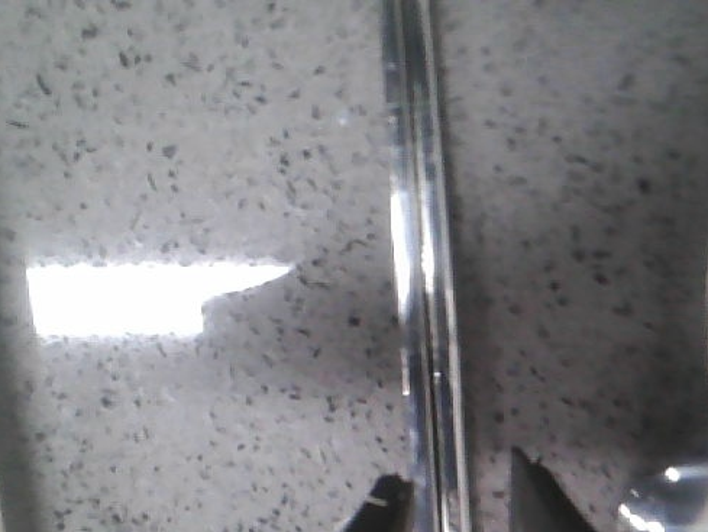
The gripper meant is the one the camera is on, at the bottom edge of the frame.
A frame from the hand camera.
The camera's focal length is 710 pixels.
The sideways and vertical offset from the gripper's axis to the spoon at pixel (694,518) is 0.053 metres to the right and 0.030 metres down.
